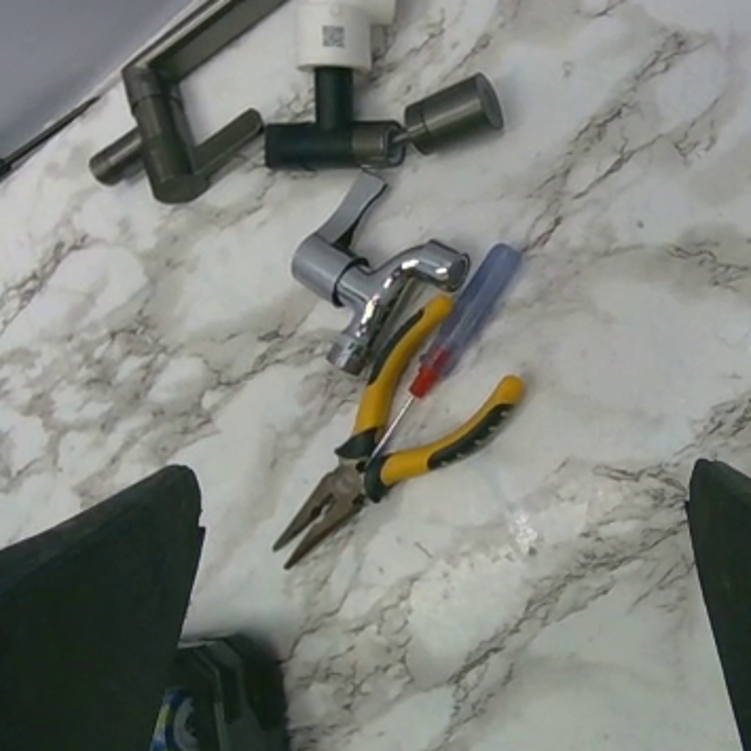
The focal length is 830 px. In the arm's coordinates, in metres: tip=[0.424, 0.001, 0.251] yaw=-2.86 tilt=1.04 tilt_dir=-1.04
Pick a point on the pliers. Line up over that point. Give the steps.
Pliers: pixel (364, 474)
Going straight down, the gripper lands at: (682, 470)
Gap right in the picture: about -0.153 m
Gap up in the picture: about 0.001 m
Picture right, in the arm's axes = (cos(yaw), sin(yaw)) = (cos(-2.86), sin(-2.86)) = (-0.961, -0.278)
Picture up, in the arm's axes = (-sin(yaw), cos(yaw)) = (0.278, -0.961)
Move = gap right * picture right + gap up * picture up = -0.153 * (-0.961, -0.278) + 0.001 * (0.278, -0.961) = (0.147, 0.042) m
Goal = tip + move = (0.424, 0.001) + (0.147, 0.042) = (0.571, 0.043) m
Length of the move = sqrt(0.147^2 + 0.042^2) = 0.153 m
Lined up already (within 0.02 m)? 0.153 >= 0.02, so no
